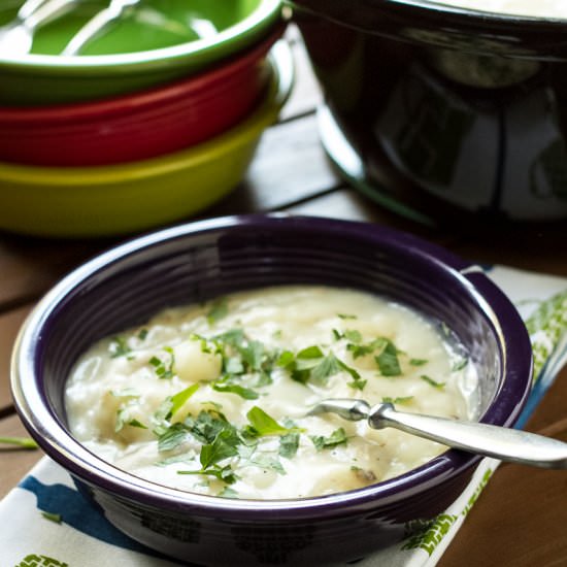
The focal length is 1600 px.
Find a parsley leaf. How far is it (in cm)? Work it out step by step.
Location: (265, 423)
Endpoints: (246, 413), (286, 434)
Span in the image = sqrt((286 - 246)^2 + (434 - 413)^2) = 45 px
True span ≈ 1.4 cm
Depth = focal length * true span / span in the image = 1600 * 1.4 / 45 = 49.8 cm
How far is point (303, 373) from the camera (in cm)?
53.2
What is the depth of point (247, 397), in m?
0.522
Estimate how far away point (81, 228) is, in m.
0.659
